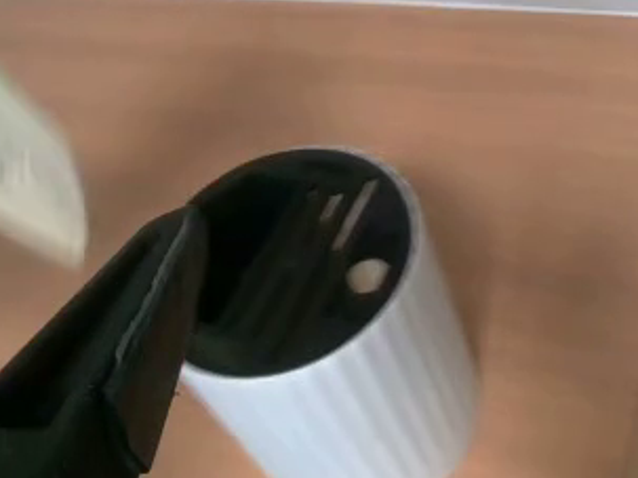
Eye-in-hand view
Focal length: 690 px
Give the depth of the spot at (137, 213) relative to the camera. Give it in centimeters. 68.1 cm.
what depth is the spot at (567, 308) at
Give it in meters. 0.478 m.
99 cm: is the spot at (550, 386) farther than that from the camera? No.
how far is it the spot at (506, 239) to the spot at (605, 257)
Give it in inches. 3.1 in.
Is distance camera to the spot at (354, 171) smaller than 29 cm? No.
